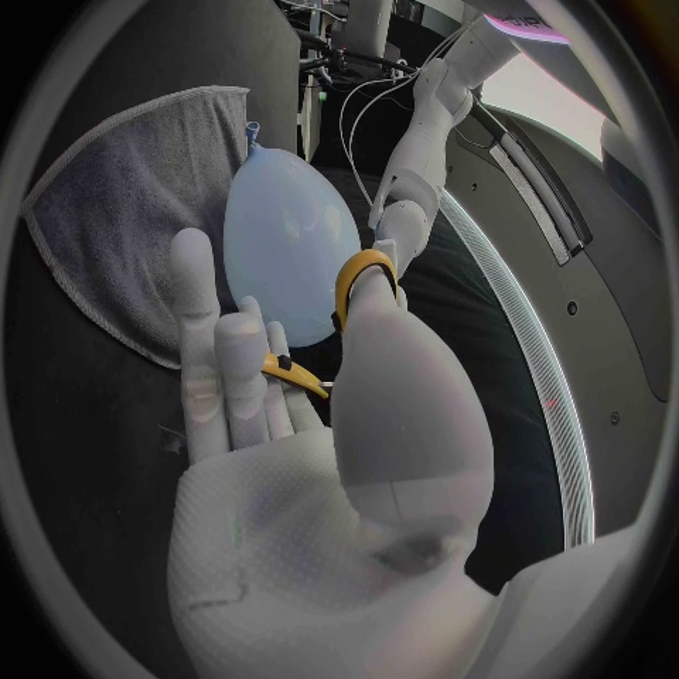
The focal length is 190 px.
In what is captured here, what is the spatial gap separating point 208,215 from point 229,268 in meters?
0.06

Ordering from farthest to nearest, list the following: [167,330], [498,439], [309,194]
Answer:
1. [498,439]
2. [309,194]
3. [167,330]

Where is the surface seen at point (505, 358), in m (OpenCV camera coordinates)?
(1.199, 0.106, 1.016)

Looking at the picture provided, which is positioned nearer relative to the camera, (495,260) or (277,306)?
(277,306)

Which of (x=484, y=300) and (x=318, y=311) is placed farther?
(x=484, y=300)

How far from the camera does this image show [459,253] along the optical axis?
1.49 m

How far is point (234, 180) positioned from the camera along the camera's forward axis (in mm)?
160

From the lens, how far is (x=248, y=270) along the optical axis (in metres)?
0.18

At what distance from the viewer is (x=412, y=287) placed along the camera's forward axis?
1178 mm

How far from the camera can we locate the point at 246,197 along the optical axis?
0.15 metres

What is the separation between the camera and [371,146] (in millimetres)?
1987

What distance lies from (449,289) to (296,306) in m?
1.39

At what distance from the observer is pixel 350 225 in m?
0.20

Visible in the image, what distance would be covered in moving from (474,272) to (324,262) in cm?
181.3

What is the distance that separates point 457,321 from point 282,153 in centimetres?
127.9

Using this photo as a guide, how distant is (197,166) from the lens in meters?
0.13

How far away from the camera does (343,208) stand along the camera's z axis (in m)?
0.19

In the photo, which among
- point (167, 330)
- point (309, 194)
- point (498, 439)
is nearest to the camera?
point (167, 330)

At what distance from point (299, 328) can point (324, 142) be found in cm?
263.1

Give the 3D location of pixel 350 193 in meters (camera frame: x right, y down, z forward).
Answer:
(0.160, -1.215, 1.755)

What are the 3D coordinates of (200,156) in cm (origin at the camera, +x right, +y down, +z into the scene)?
(-13.8, -15.1, 13.2)

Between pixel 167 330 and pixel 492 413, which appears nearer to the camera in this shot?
pixel 167 330

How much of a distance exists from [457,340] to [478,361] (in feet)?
0.59
